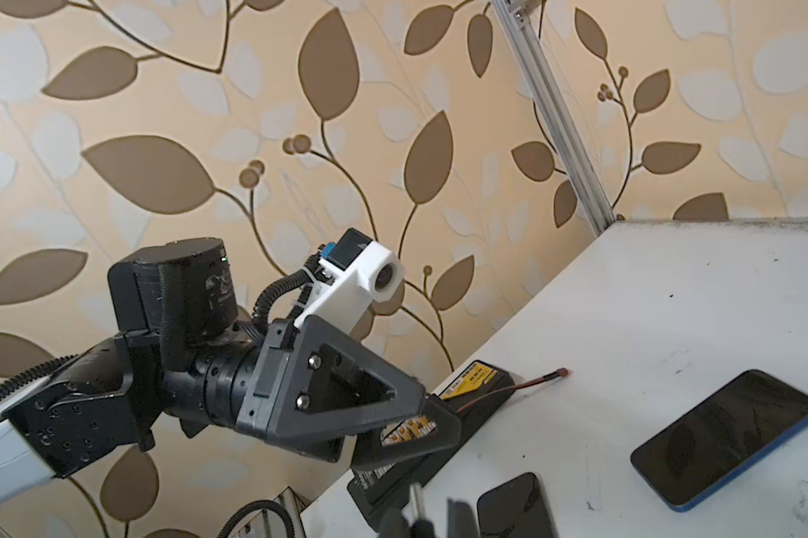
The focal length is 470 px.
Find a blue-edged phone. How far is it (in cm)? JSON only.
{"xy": [759, 410], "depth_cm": 40.7}
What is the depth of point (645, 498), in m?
0.41
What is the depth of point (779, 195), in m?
0.60
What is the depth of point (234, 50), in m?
0.65
